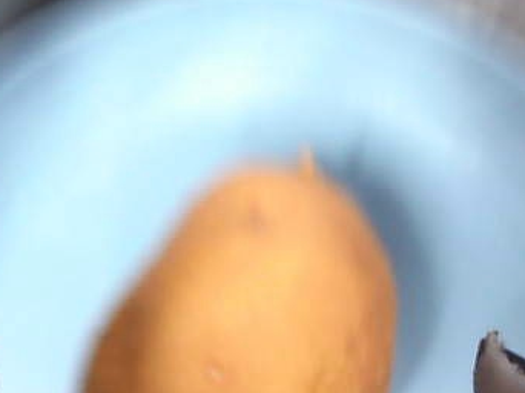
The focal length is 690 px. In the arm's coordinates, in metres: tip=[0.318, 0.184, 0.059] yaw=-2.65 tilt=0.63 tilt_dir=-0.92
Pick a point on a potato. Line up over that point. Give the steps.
Potato: pixel (240, 381)
Where the gripper would land: (235, 357)
Gap right in the image ≈ 0.001 m
Gap up in the image ≈ -0.004 m
Image right, in the arm's axes = (cos(yaw), sin(yaw)) = (cos(-2.65), sin(-2.65)) = (-0.882, -0.472)
Image up, in the arm's axes = (-sin(yaw), cos(yaw)) = (0.472, -0.882)
Move = gap right · image right + gap up · image up = 0.001 · (-0.882, -0.472) + (-0.004) · (0.472, -0.882) = (-0.003, 0.003) m
New position = tip + move = (0.318, 0.184) + (-0.003, 0.003) = (0.315, 0.187) m
Length of the move = √((-0.003)² + 0.003²) = 0.004 m
Lined up already (within 0.02 m)? 0.004 < 0.02, so yes
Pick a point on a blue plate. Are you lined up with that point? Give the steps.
Blue plate: pixel (501, 134)
Where the gripper would land: (235, 357)
Gap right in the image ≈ 0.062 m
Gap up in the image ≈ 0.057 m
Image right, in the arm's axes = (cos(yaw), sin(yaw)) = (cos(-2.65), sin(-2.65)) = (-0.882, -0.472)
Image up, in the arm's axes = (-sin(yaw), cos(yaw)) = (0.472, -0.882)
Move = gap right · image right + gap up · image up = 0.062 · (-0.882, -0.472) + 0.057 · (0.472, -0.882) = (-0.028, -0.080) m
New position = tip + move = (0.318, 0.184) + (-0.028, -0.080) = (0.290, 0.104) m
Length of the move = √((-0.028)² + (-0.080)²) = 0.085 m
Lined up (within 0.02 m)? 0.085 ≥ 0.02, so no
